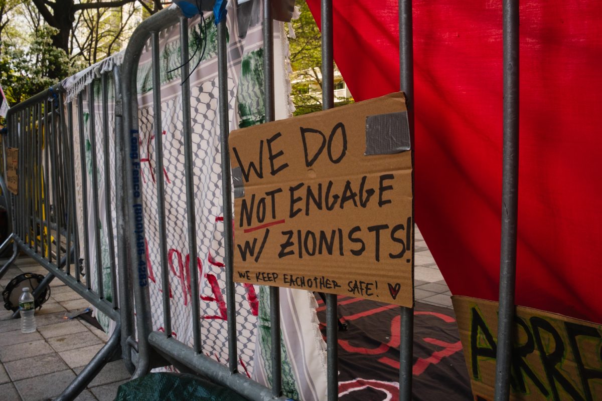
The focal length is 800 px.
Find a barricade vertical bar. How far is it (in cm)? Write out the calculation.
Location: (136, 189)
Edges: (136, 375), (139, 26)
Size in the image = √((139 - 136)² + (375 - 26)²) = 349 px
Physical size ≈ 98.0 cm
Depth = focal length · physical size / size in the image = 800 · 98.0 / 349 = 224.6 cm
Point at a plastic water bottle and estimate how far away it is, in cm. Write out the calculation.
Location: (27, 311)
Edges: (25, 286), (28, 332)
Size in the image = √((28 - 25)² + (332 - 286)²) = 46 px
Physical size ≈ 20.4 cm
Depth = focal length · physical size / size in the image = 800 · 20.4 / 46 = 354.8 cm
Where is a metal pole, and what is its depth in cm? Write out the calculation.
Location: (227, 190)
Edges: (222, 21), (232, 370)
Size in the image = √((232 - 222)² + (370 - 21)²) = 349 px
Physical size ≈ 78.2 cm
Depth = focal length · physical size / size in the image = 800 · 78.2 / 349 = 179.3 cm
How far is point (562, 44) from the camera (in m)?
1.309
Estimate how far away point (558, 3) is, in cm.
130.6
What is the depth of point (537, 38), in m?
1.335
